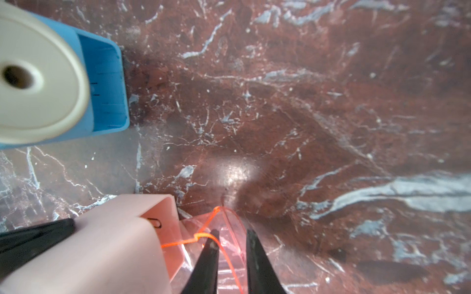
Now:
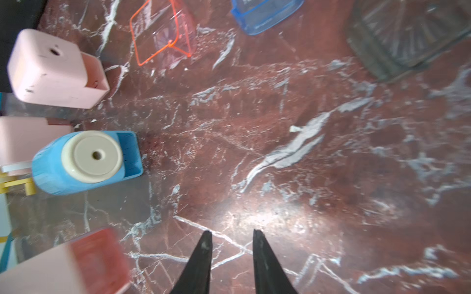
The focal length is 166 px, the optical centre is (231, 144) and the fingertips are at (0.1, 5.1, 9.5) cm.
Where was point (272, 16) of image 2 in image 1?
out of view
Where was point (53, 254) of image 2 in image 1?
out of view
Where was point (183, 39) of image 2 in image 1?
out of view
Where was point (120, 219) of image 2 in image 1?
[84, 181]
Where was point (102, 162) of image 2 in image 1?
[36, 96]
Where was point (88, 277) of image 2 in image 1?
out of view
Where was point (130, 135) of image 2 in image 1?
[110, 50]
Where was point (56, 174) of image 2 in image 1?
out of view
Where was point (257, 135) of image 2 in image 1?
[398, 135]
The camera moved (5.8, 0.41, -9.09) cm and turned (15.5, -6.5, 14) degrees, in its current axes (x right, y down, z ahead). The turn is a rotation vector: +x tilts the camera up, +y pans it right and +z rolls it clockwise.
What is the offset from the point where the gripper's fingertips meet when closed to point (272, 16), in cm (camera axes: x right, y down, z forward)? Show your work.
Match in image 1: out of view, so can't triangulate
Estimated depth: about 14.5 cm
Right of the camera: about 3.6 cm
Down from the camera: about -10.5 cm
Offset = (right, down, depth) - fingertips = (3.6, -10.5, 14.5) - (0.1, 5.1, 9.5) = (3.5, -15.6, 5.0) cm
Would the fingertips close on that exact spot? no
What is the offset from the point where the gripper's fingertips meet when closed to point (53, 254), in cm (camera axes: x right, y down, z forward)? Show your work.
Match in image 1: out of view, so can't triangulate
Estimated depth: about 12.1 cm
Right of the camera: about -13.1 cm
Down from the camera: about 7.5 cm
Offset = (right, down, depth) - fingertips = (-13.1, 7.5, 12.1) - (0.1, 5.1, 9.5) = (-13.2, 2.4, 2.6) cm
Would the fingertips close on that exact spot? no
